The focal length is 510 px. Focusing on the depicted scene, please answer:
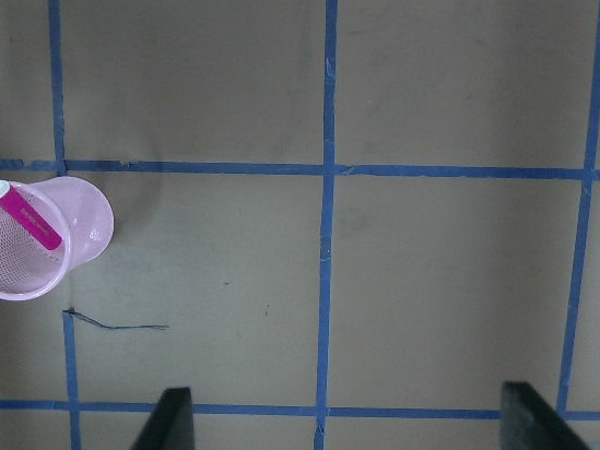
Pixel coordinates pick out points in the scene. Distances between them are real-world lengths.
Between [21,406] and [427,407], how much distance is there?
404 mm

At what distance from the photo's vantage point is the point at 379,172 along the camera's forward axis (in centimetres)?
46.4

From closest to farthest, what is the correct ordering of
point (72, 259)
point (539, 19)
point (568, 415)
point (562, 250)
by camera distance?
point (72, 259) < point (539, 19) < point (562, 250) < point (568, 415)

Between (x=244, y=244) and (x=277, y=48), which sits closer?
(x=277, y=48)

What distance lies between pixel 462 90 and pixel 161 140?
0.275m

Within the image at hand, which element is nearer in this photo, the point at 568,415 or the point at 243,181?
the point at 243,181

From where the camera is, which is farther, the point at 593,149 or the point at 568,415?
the point at 568,415

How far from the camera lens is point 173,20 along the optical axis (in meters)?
0.442

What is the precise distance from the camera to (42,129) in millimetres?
462

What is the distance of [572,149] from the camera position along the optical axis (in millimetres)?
456

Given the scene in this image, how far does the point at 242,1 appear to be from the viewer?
0.438 m

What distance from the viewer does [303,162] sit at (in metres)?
0.463

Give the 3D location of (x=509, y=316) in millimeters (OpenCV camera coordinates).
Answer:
(201, 87, 487)

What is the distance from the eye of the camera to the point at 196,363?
50.1 cm

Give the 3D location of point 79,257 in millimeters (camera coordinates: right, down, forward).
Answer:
(-177, 26, 410)

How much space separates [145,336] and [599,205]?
445 mm

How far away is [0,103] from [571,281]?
0.552m

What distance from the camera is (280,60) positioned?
44.7cm

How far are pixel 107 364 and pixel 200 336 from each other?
9.6cm

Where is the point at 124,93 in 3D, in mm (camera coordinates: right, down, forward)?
(-158, -118, 455)

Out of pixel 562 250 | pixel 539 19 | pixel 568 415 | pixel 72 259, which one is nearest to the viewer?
pixel 72 259

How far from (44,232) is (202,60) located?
0.648 feet

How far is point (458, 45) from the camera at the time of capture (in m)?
0.441
